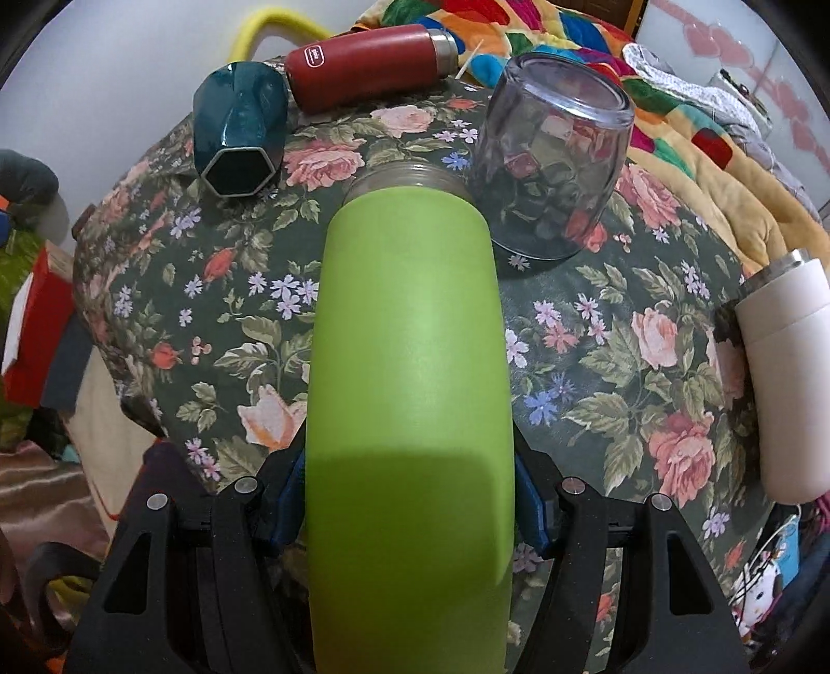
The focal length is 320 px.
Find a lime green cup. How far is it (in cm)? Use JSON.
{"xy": [410, 436], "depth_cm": 6.8}
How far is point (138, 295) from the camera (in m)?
0.16
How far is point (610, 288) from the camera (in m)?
0.14
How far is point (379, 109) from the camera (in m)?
0.20
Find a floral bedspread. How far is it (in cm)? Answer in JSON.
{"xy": [197, 291], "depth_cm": 15.7}
